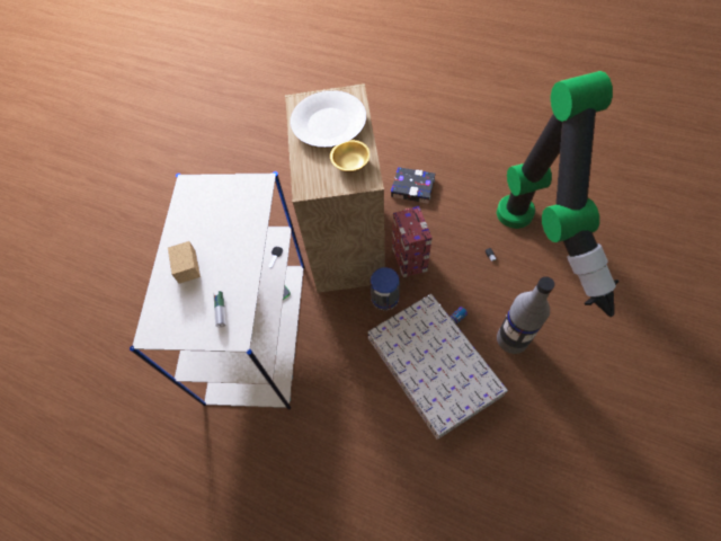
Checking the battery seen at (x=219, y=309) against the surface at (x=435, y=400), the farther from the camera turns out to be the surface at (x=435, y=400).
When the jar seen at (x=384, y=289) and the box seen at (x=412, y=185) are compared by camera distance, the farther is the box.
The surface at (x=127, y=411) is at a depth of 120.2 cm.
